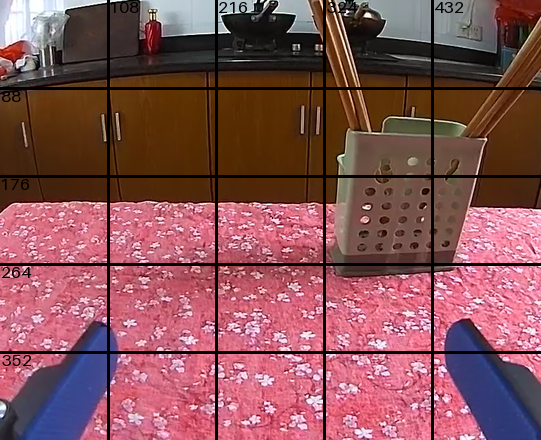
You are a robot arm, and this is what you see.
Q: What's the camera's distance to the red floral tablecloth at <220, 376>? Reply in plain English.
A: Its depth is about 0.266 m.
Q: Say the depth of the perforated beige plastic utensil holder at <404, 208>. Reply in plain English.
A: That's 0.356 m.
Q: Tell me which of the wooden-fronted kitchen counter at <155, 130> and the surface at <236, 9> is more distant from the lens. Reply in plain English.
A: It would be the surface at <236, 9>.
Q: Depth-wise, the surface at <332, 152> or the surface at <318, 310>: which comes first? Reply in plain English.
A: The surface at <318, 310> is nearer.
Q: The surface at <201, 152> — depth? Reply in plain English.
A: Close to 1.509 m.
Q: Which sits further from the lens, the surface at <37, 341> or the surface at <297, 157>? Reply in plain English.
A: It's the surface at <297, 157>.
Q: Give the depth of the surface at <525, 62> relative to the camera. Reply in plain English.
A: It's about 0.267 m away.
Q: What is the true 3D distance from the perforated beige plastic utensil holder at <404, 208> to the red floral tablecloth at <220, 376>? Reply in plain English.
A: Estimated: 0.221 m.
